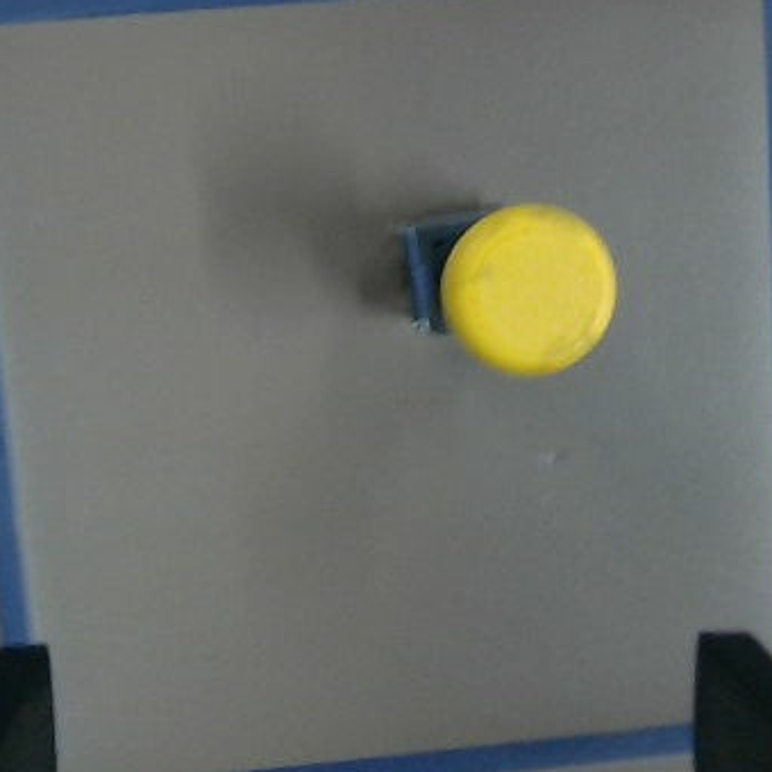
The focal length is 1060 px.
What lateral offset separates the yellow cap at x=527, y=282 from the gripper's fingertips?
right 4.1 cm

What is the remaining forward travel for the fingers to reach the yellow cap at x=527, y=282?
7.8 cm

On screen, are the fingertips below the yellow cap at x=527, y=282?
yes

